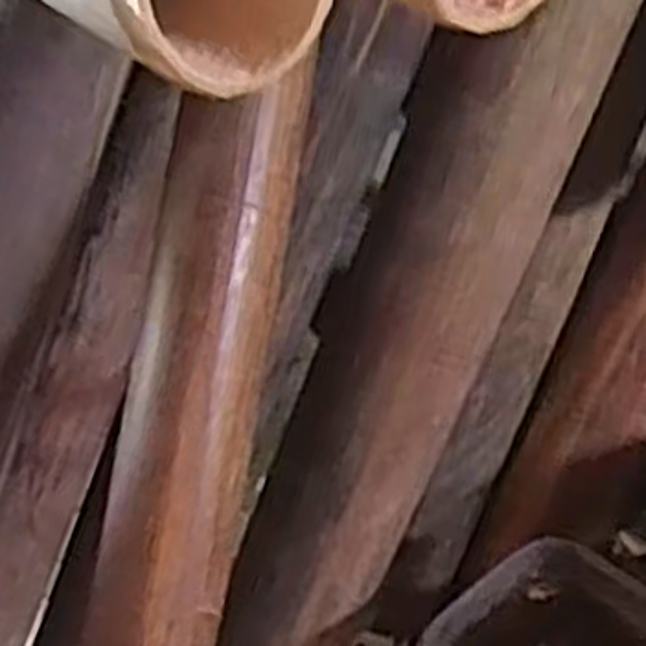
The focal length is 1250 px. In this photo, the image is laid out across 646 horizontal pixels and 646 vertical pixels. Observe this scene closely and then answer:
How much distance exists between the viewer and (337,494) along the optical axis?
600mm

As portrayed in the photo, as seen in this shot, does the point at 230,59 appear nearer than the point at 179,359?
Yes

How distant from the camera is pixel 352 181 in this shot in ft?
1.796

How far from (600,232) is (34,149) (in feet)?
1.031

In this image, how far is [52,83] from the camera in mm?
447

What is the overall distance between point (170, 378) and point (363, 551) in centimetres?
20.2

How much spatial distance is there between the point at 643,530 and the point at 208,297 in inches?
17.55

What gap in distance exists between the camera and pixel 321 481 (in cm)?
60.4

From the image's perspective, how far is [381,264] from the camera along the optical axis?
0.566 m

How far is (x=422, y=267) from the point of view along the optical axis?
552 mm

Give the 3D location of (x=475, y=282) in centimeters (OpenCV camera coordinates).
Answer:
(6.8, -1.8, 55.4)

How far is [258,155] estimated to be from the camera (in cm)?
44.9

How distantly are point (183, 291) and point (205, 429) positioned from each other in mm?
50

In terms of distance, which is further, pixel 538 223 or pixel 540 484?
pixel 540 484

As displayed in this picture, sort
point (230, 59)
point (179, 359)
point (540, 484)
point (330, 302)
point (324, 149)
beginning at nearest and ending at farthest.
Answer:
point (230, 59) → point (179, 359) → point (324, 149) → point (330, 302) → point (540, 484)

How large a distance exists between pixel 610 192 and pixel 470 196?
124 mm

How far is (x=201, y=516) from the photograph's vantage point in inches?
17.36

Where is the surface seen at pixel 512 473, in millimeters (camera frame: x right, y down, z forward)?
(106, 84, 703)

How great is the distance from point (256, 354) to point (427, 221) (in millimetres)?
129

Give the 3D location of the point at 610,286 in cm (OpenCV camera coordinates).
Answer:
(15.0, -1.9, 65.5)

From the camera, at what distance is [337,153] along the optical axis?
20.94 inches

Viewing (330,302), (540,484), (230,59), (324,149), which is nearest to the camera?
(230,59)

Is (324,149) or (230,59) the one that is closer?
(230,59)
